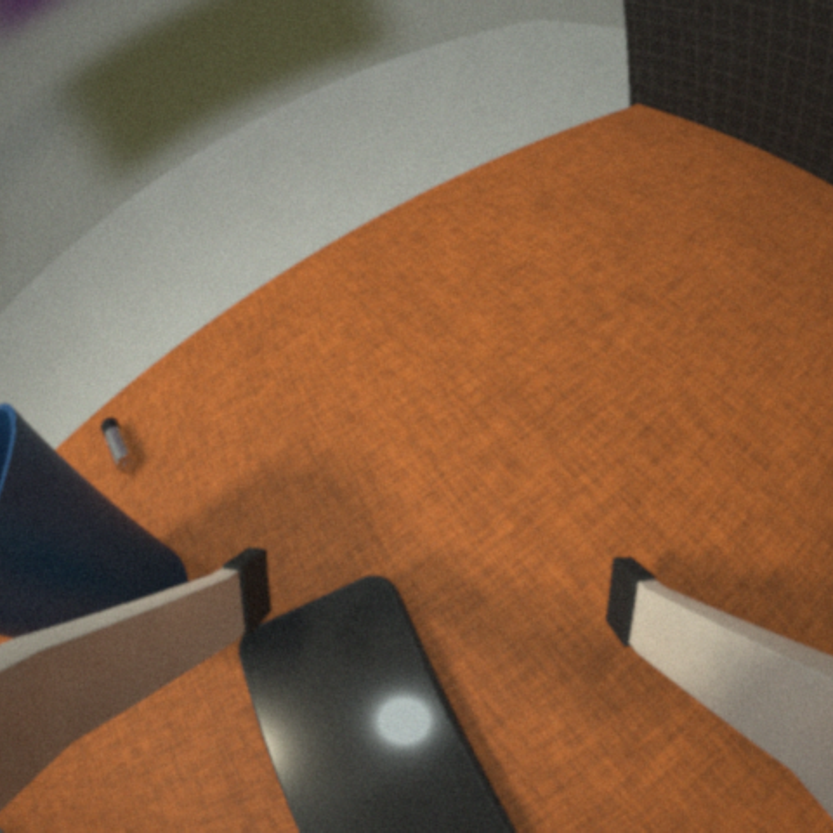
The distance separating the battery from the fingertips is 22.7 cm.
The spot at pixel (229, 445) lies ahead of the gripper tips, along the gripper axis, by 9.6 cm.
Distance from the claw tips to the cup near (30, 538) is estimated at 13.4 cm.
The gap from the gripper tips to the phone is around 5.8 cm.
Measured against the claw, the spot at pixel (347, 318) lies left.
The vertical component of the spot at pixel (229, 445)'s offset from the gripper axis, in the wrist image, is 3.7 cm up.
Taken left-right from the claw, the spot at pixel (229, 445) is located 11.6 cm left.
